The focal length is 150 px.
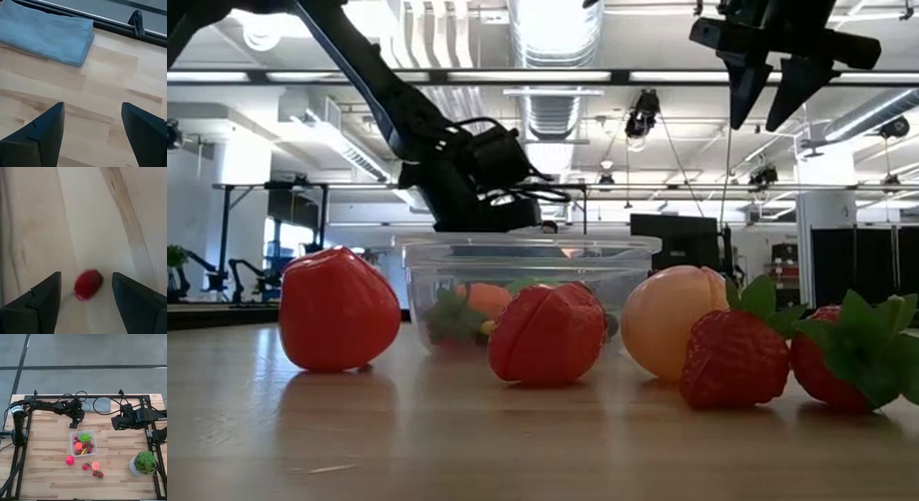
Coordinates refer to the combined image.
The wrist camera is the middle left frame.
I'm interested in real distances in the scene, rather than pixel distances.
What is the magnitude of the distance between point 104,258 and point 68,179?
8.2 cm

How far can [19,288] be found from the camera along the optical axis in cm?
12.5

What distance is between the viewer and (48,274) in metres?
0.125

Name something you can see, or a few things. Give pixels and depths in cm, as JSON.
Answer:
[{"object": "berry", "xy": [87, 284], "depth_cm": 10.5}, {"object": "bench", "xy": [165, 222], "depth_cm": 12.4}]

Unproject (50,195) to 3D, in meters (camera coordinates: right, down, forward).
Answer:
(-0.031, -0.052, 0.140)

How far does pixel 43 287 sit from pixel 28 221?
0.083 m

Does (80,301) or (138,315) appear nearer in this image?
(138,315)

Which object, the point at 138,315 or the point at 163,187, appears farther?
the point at 163,187

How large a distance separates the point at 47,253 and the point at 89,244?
38 millimetres

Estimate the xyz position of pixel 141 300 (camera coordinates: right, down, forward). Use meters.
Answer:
(0.027, 0.023, 0.070)

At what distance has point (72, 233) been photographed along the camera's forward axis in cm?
13.0

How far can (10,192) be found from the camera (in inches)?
5.76

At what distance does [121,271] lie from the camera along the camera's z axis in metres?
0.120

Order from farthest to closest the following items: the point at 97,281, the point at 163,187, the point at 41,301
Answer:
the point at 163,187 > the point at 97,281 > the point at 41,301

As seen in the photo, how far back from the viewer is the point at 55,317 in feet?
0.284

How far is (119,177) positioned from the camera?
137 mm

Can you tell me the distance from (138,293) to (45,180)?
0.131m

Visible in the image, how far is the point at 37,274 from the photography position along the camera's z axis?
0.126 meters
